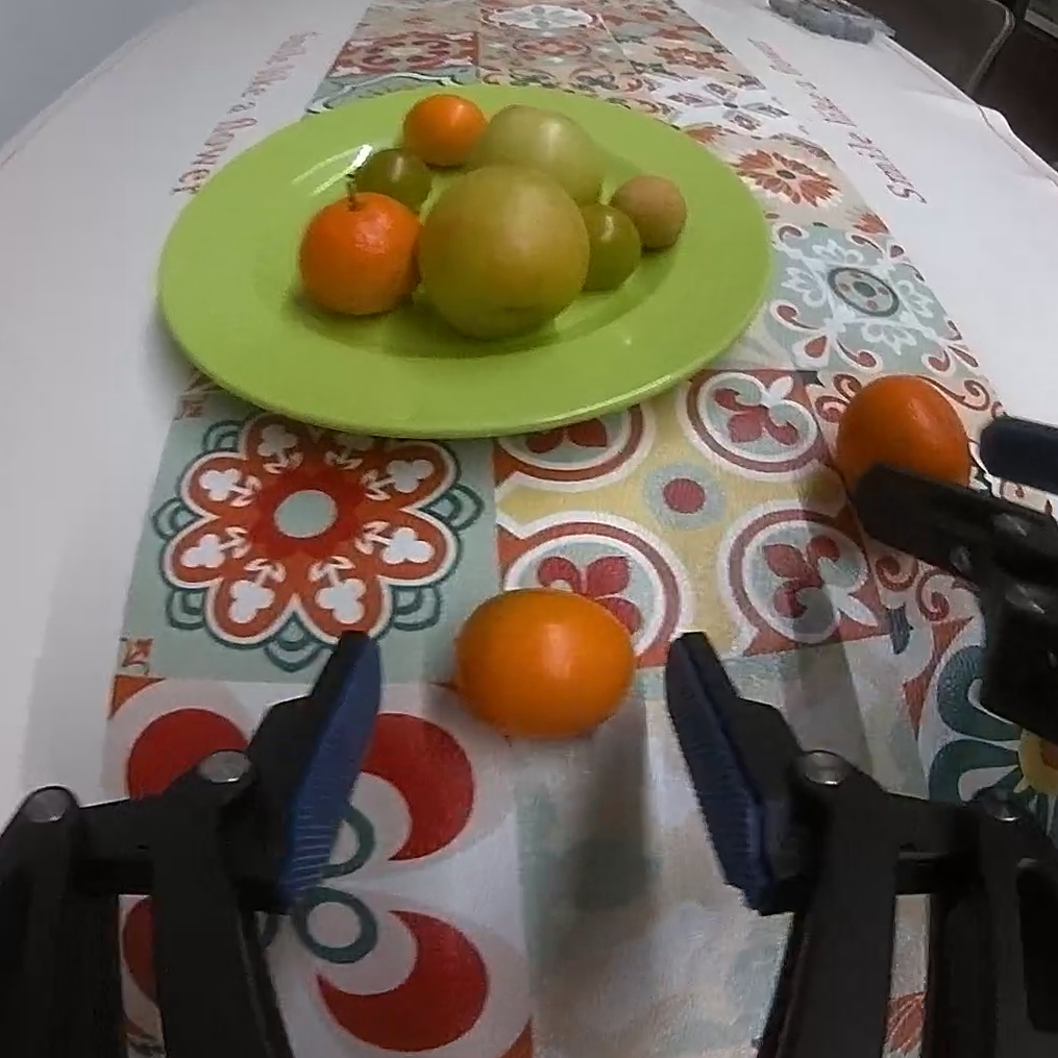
How far off is the patterned runner near [310, 525] from whoever took this picture, in centimetres? 15.7 cm.
How wide is the small orange near [542, 659], for grasping purposes, in centimetres? 3.6 cm.
Tell me which of the small orange near [542, 659] and the bigger orange near [900, 429] sits nearer to the lens. The small orange.
How far into the scene is the green plate near [217, 316], counting from the camera, in centimetres? 17.7 cm.
